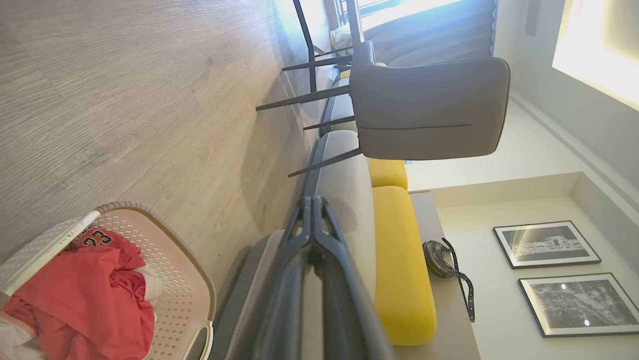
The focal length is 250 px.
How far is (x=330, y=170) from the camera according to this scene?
144.4 cm

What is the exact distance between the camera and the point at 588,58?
6.784 ft

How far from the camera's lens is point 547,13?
2.49m

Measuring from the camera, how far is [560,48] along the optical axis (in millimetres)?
2293

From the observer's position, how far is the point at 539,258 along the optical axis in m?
2.15

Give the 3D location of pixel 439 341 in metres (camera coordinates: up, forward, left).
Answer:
(-1.156, 1.602, -0.823)

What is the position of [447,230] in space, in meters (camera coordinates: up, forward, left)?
(-0.636, 2.573, -1.381)

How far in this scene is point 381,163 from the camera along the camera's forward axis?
235.3cm

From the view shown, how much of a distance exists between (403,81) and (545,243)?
249.3 cm

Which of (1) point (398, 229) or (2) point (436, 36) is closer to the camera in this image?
(1) point (398, 229)

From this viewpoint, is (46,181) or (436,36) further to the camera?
(436,36)

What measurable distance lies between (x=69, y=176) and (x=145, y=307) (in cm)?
26.3

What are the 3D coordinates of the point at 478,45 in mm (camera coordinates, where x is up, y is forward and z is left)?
(1637, 3102, -2085)

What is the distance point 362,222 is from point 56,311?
1.08 m

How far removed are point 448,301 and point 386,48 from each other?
2930 millimetres

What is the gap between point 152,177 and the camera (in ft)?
1.80

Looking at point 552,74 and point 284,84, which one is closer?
point 284,84

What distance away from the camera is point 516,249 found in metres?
2.26

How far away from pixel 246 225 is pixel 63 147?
1.822 feet

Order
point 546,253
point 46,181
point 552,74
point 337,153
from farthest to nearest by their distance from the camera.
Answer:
point 552,74
point 546,253
point 337,153
point 46,181

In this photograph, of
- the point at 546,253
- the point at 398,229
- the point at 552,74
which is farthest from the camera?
the point at 552,74

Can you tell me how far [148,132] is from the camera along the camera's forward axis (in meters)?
0.56

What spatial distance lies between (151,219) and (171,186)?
0.24 meters
